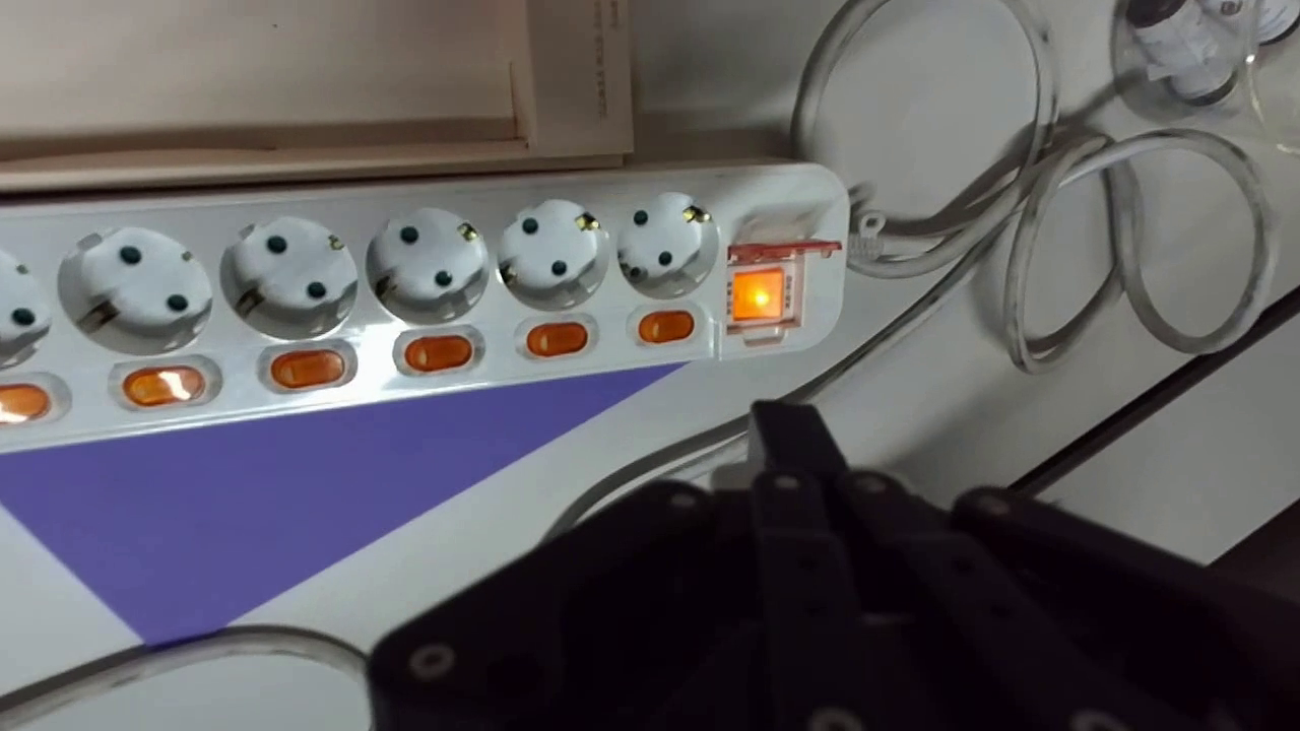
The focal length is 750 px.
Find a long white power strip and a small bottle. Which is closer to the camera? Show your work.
Long white power strip: at (205, 308), depth ~ 24.0 cm
Small bottle: at (1171, 34), depth ~ 33.7 cm
Compare the depths: 24.0 < 33.7
Closer: long white power strip
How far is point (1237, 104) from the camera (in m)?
0.37
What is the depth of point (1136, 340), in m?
0.42
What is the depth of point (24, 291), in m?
0.22
